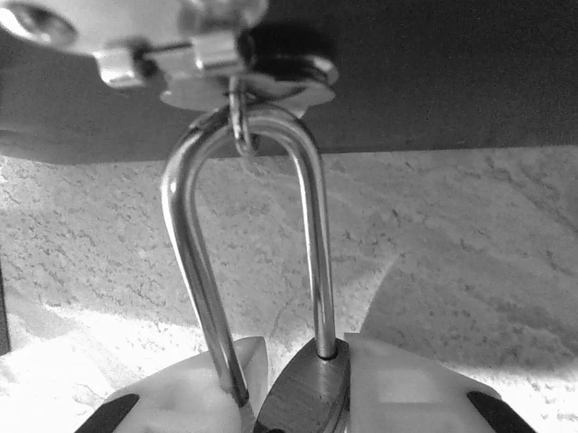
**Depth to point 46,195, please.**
roughly 5.4 inches

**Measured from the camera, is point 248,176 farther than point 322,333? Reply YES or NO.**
YES

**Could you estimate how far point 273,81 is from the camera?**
roughly 1.8 inches

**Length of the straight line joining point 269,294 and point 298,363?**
roughly 1.1 inches

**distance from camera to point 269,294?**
roughly 4.1 inches

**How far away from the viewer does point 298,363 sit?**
roughly 3.2 inches

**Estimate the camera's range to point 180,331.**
roughly 4.5 inches

